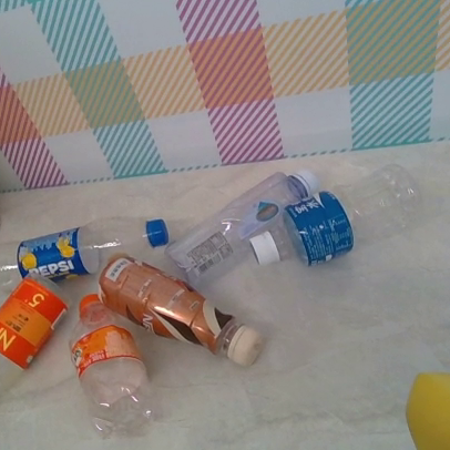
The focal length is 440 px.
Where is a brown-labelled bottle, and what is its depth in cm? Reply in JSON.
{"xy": [159, 302], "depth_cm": 39.4}
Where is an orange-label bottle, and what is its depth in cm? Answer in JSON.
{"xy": [21, 326], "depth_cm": 42.9}
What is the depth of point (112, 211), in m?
0.606
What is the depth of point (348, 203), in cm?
43.0
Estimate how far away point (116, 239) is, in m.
0.492
